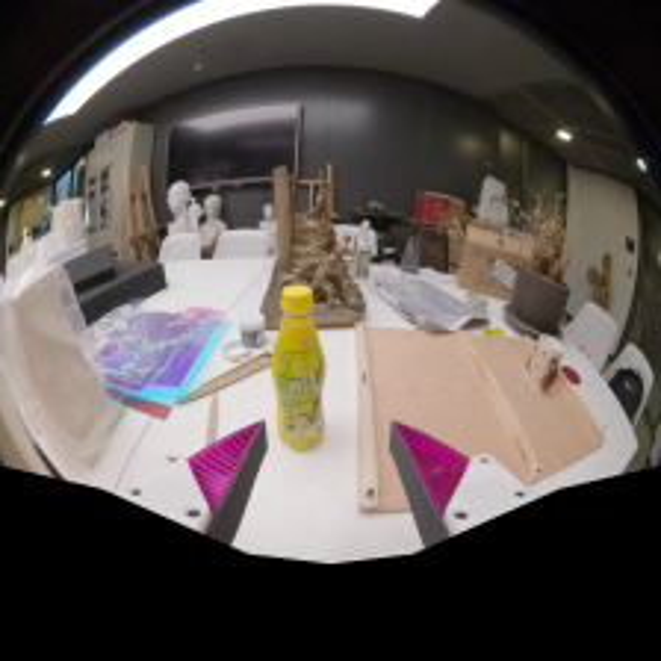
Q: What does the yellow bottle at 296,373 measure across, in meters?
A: Approximately 0.053m.
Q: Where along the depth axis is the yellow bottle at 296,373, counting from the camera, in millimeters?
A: Estimated at 264mm.
